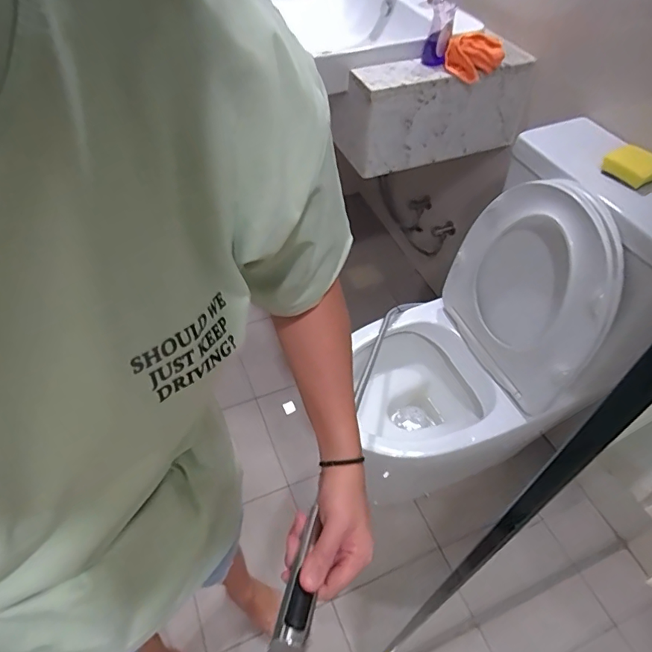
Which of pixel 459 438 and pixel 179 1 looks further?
pixel 459 438

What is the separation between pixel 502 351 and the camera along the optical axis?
103.1cm

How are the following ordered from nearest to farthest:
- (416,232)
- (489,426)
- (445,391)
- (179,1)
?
1. (179,1)
2. (489,426)
3. (445,391)
4. (416,232)

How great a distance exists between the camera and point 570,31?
1.074 meters

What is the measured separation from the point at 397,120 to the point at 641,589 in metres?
1.274

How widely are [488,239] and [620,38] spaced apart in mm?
485

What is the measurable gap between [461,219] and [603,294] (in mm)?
860

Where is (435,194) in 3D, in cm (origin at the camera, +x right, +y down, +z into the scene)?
(37.2, -44.8, 162.5)

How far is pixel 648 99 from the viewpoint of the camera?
0.971m

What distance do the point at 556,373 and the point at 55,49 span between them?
91.8 cm

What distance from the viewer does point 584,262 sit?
0.812 m

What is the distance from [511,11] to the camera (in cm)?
115.5

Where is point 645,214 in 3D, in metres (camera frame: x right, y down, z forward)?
(0.520, -0.181, 0.777)

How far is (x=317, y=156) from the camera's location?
0.265m

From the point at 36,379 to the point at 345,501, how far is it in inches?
12.62

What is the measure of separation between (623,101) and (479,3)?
0.484 metres

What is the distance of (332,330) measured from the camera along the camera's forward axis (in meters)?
0.484

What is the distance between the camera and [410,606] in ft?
3.726

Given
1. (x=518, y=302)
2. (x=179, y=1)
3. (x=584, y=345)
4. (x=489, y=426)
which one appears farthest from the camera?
(x=489, y=426)

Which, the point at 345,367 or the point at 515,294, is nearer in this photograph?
the point at 345,367

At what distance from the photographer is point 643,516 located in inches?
49.41

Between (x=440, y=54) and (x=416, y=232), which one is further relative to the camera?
(x=416, y=232)

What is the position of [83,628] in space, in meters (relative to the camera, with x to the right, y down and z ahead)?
(-0.181, 0.226, 0.357)
